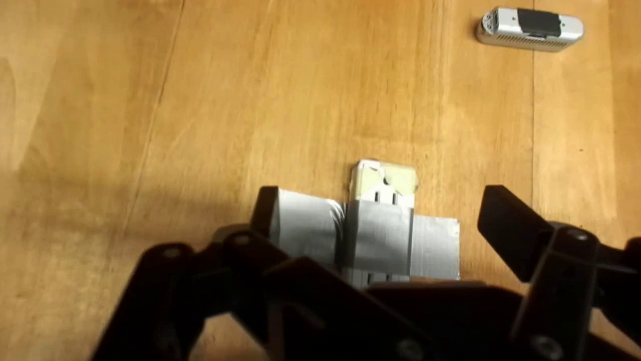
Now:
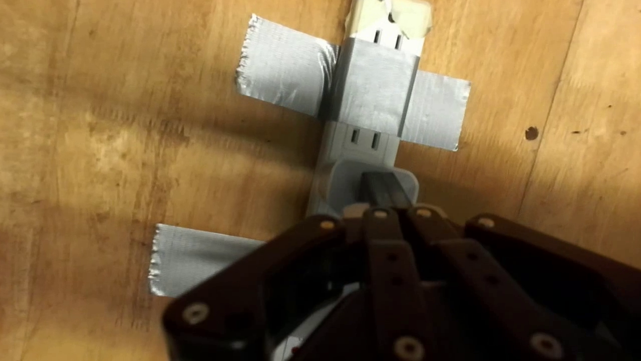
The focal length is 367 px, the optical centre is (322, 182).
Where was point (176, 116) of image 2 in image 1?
hidden
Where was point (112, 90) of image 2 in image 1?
hidden
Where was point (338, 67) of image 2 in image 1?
[348, 221]
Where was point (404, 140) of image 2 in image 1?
[413, 275]
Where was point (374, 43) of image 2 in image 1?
[375, 201]
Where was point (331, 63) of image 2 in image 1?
[341, 217]
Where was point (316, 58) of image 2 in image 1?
[328, 215]
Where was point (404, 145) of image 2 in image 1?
[414, 279]
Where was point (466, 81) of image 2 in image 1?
[455, 219]
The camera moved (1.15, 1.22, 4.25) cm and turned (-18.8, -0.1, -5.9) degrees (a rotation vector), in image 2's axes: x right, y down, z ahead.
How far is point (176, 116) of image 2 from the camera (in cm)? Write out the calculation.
Same point in image 1: hidden, so can't triangulate
Estimated depth ≈ 23.0 cm
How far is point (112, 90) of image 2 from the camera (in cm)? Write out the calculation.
Same point in image 1: hidden, so can't triangulate
Estimated depth ≈ 22.3 cm
